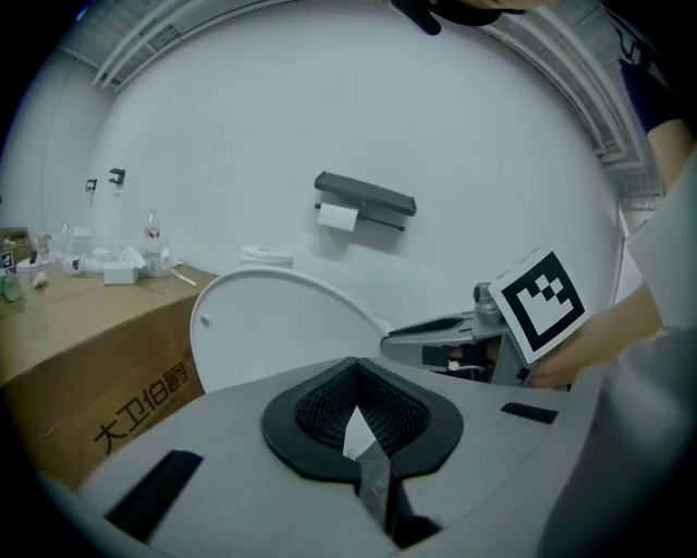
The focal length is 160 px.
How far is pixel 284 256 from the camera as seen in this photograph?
292 mm

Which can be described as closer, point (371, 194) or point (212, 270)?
point (371, 194)

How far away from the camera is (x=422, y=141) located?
0.413 m

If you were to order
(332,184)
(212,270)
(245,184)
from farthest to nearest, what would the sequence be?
(212,270)
(245,184)
(332,184)

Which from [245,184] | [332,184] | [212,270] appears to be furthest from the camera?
[212,270]

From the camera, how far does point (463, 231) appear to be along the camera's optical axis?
498 millimetres

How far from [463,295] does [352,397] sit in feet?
2.063

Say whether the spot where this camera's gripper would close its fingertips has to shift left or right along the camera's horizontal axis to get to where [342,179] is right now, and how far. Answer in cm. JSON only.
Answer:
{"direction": "left", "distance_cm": 3.5}

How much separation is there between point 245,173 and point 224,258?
31.5cm

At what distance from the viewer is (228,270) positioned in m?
0.530

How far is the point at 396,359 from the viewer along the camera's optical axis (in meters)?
0.165

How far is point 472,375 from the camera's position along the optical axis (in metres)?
0.119

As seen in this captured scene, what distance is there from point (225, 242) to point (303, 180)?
35.7 cm

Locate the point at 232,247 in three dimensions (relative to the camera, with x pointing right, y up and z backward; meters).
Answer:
(-0.430, 0.107, -0.513)

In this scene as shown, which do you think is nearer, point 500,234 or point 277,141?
point 277,141

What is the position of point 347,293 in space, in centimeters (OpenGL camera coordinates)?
(-1.3, -5.5, -55.3)

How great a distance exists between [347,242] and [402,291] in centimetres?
24.8

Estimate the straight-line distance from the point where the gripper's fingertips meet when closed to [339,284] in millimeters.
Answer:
440

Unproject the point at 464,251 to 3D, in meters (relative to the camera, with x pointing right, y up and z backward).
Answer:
(0.402, 0.094, -0.516)

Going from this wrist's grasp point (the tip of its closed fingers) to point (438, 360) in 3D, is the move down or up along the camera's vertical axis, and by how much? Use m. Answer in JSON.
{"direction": "down", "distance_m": 0.023}

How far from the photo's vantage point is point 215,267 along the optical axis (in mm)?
525

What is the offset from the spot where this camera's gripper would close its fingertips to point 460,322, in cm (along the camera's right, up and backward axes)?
(11.5, 0.3, -5.4)

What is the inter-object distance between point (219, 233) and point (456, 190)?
85.2 centimetres

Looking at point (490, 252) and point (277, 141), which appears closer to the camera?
point (277, 141)

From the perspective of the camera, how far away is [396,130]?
40.6 centimetres

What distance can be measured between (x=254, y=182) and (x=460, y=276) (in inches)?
31.36

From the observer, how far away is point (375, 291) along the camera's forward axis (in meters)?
0.550
